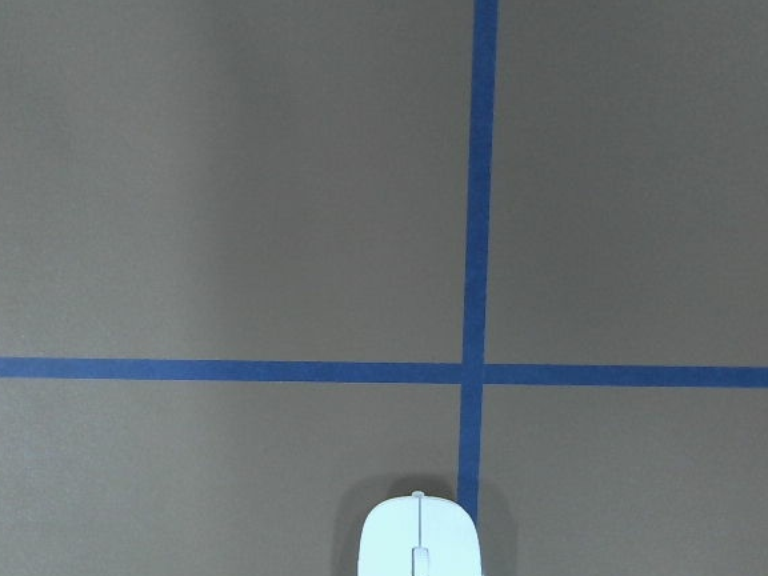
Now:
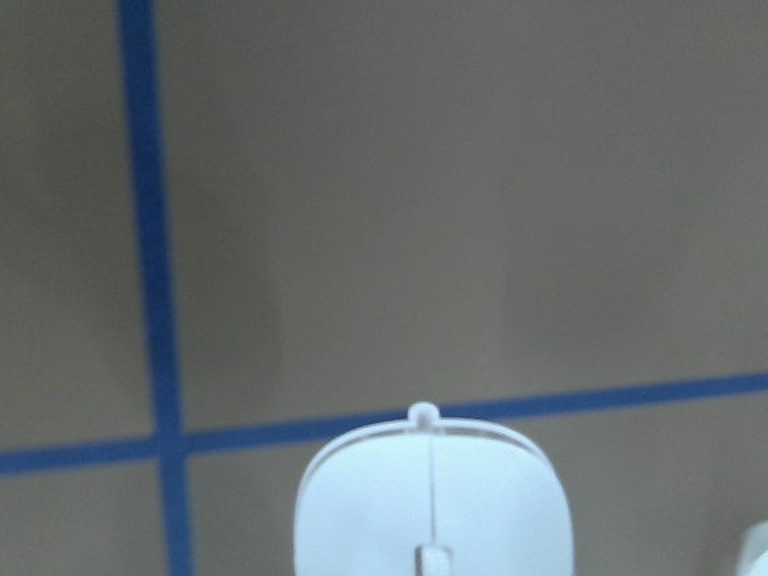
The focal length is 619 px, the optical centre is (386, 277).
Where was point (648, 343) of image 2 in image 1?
out of view
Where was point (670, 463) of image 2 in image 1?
out of view
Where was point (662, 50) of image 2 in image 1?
out of view
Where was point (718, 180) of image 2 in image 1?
out of view
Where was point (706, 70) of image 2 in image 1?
out of view
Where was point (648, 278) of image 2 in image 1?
out of view
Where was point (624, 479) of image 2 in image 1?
out of view
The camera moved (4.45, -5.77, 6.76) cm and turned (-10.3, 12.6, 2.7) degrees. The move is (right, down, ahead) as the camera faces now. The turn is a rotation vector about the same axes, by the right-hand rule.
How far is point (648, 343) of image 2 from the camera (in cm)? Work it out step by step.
In image 1: out of view, so can't triangulate
Depth by eye ≈ 25.5 cm
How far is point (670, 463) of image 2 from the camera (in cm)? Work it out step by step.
In image 1: out of view, so can't triangulate
Depth by eye ≈ 27.9 cm
